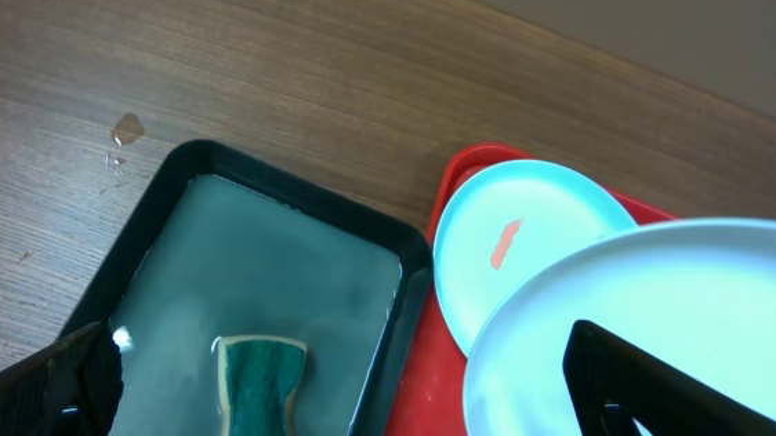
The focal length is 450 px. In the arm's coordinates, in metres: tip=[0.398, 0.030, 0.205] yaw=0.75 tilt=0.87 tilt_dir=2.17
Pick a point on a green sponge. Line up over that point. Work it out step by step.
Green sponge: at (261, 359)
Where the gripper would land: (285, 364)
Offset right in the picture: about -0.014 m
Offset up in the picture: about 0.002 m
Picture right, in the arm's axes = (cos(yaw), sin(yaw)) = (cos(0.75), sin(0.75)) = (0.732, 0.682)
Picture up, in the arm's axes = (-sin(yaw), cos(yaw)) = (-0.682, 0.732)
Move = offset right * picture right + offset up * picture up = -0.014 * (0.732, 0.682) + 0.002 * (-0.682, 0.732) = (-0.012, -0.008) m
Goal = tip + move = (0.398, 0.030) + (-0.012, -0.008) = (0.386, 0.022) m
Distance to move = sqrt((-0.012)^2 + (-0.008)^2) = 0.014 m
Lined up to begin with (within 0.02 m)? 0.014 < 0.02, so yes
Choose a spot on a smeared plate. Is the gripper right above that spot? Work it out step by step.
Smeared plate: at (528, 213)
Where the gripper would land: (285, 364)
Offset right in the picture: about 0.189 m
Offset up in the picture: about 0.115 m
Picture right, in the arm's axes = (cos(yaw), sin(yaw)) = (cos(0.75), sin(0.75)) = (0.732, 0.682)
Picture up, in the arm's axes = (-sin(yaw), cos(yaw)) = (-0.682, 0.732)
Move = offset right * picture right + offset up * picture up = 0.189 * (0.732, 0.682) + 0.115 * (-0.682, 0.732) = (0.060, 0.213) m
Goal = tip + move = (0.398, 0.030) + (0.060, 0.213) = (0.458, 0.243) m
Distance to move = sqrt(0.060^2 + 0.213^2) = 0.221 m
Lined up (within 0.02 m)? 0.221 >= 0.02, so no
